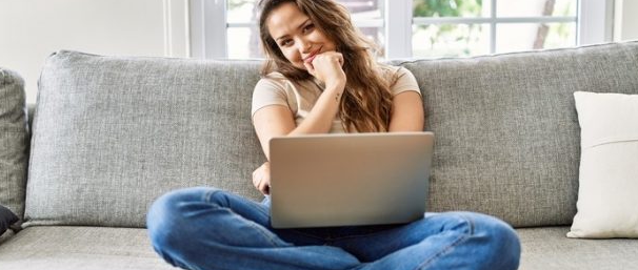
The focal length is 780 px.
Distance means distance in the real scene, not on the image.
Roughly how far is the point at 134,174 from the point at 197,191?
0.57 meters

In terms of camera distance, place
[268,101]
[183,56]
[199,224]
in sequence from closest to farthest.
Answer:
[199,224]
[268,101]
[183,56]

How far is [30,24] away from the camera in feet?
8.46

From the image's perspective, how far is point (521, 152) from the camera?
192 centimetres

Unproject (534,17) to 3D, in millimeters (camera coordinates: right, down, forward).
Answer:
(749, -410, 2722)

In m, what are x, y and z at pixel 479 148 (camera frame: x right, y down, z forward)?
(0.40, 0.03, 1.93)

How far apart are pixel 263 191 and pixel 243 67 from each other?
45 centimetres

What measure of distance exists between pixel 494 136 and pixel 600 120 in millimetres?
251

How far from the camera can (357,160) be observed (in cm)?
130

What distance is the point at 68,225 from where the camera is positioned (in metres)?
1.95

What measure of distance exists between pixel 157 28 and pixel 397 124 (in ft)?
3.52

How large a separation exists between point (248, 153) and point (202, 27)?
0.84 metres

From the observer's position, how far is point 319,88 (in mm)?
1921

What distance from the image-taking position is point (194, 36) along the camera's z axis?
265 cm

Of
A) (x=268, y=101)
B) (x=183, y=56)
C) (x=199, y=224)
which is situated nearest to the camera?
(x=199, y=224)

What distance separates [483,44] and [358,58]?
970 millimetres

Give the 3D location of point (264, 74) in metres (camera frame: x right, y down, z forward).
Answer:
(-0.14, -0.15, 1.98)

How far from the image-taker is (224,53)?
271 centimetres

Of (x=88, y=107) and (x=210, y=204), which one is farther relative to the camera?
(x=88, y=107)

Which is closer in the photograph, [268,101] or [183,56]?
[268,101]

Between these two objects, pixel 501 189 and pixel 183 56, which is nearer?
pixel 501 189

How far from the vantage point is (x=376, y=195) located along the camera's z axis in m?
1.35

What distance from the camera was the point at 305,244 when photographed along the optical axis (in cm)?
151
